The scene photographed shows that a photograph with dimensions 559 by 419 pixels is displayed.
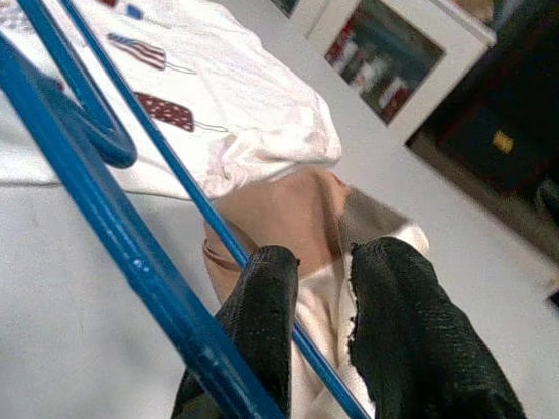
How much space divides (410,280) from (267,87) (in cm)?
44.0

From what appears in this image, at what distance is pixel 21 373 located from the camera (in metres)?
0.157

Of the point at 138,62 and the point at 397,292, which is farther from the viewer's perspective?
the point at 138,62

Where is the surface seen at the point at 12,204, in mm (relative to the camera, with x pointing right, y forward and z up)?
(-131, 204, 2)

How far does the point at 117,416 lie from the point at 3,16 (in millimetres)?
286

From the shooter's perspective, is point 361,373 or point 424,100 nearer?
point 361,373

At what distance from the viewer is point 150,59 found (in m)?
0.377

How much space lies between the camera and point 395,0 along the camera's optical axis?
0.971 meters

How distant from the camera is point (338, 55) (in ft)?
3.658

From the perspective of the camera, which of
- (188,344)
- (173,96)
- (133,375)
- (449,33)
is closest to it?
(188,344)

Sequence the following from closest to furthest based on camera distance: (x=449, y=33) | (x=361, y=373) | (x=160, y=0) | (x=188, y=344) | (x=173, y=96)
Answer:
(x=188, y=344) < (x=361, y=373) < (x=173, y=96) < (x=160, y=0) < (x=449, y=33)

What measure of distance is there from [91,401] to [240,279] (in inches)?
4.67

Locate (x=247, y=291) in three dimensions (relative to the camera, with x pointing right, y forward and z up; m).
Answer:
(-0.006, 0.077, -0.015)

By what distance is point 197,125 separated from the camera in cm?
34.2

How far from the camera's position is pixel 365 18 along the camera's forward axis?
3.374 feet

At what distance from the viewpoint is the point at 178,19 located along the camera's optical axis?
19.02 inches

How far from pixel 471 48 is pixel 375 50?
23.9cm

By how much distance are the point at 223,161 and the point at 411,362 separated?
274 mm

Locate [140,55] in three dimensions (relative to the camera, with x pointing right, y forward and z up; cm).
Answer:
(-12.4, 37.1, 13.7)

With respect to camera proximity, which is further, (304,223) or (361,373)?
(304,223)

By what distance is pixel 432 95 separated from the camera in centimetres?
102.0

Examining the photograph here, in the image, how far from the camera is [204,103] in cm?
37.6

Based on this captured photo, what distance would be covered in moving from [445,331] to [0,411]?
158mm
